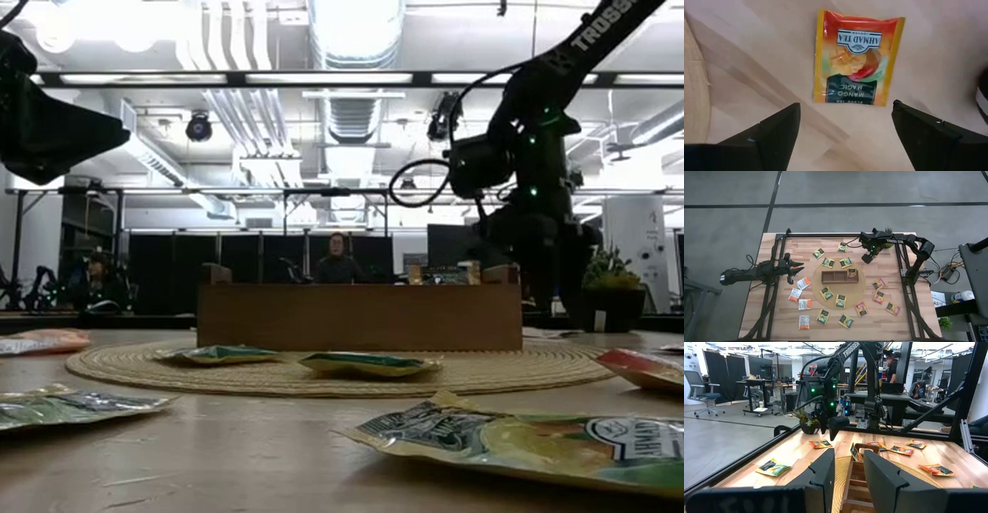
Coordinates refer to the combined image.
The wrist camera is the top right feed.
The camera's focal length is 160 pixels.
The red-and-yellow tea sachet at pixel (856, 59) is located 41 millimetres from the end effector's fingertips.
